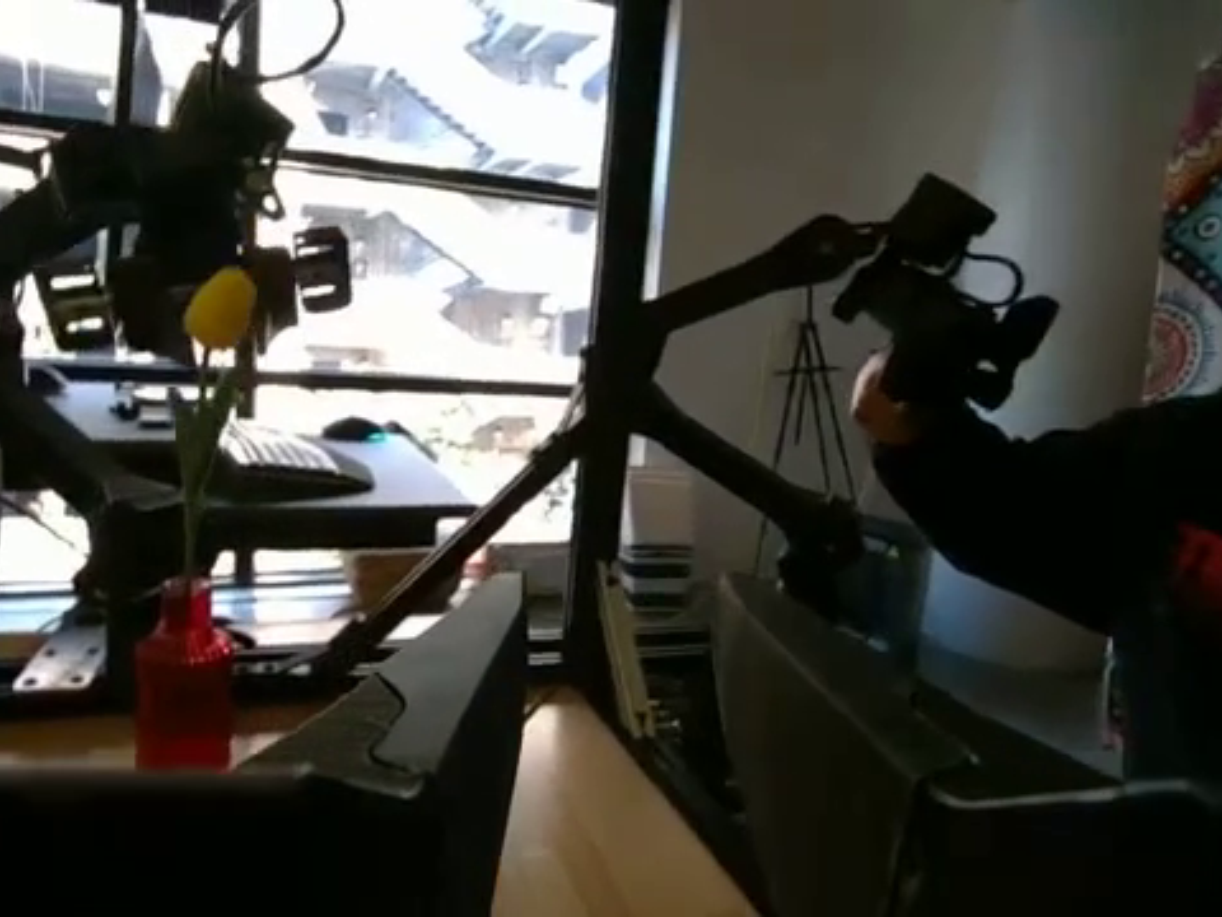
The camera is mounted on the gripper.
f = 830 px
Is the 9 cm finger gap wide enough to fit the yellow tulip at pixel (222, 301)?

Yes.

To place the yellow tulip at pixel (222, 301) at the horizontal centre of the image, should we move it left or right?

Right.

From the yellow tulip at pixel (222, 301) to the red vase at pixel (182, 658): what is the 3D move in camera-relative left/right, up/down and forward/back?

5.2 cm to the left, 21.5 cm down, 6.5 cm forward.

